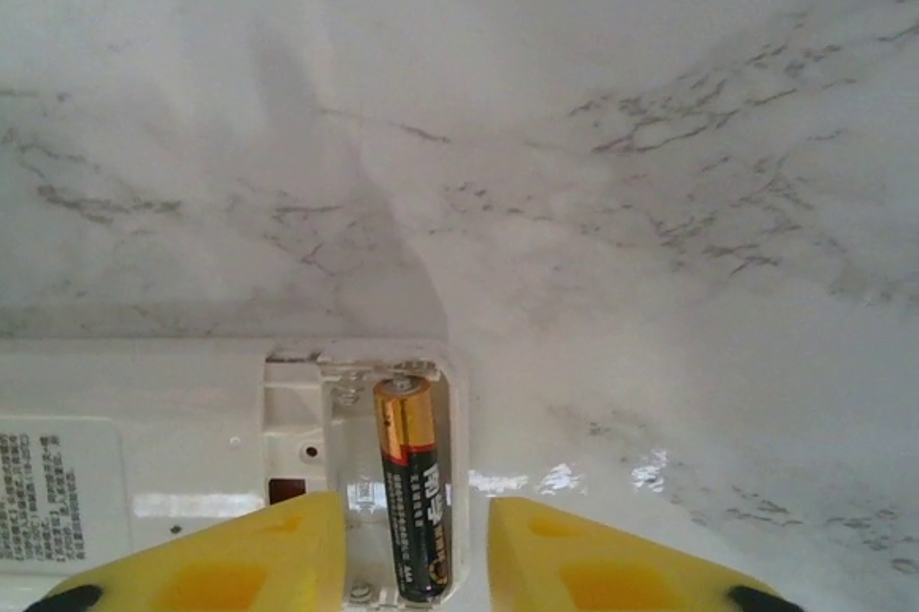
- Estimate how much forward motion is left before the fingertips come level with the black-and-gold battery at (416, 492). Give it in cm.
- 1.6 cm
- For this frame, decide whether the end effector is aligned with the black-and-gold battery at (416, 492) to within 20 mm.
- Yes
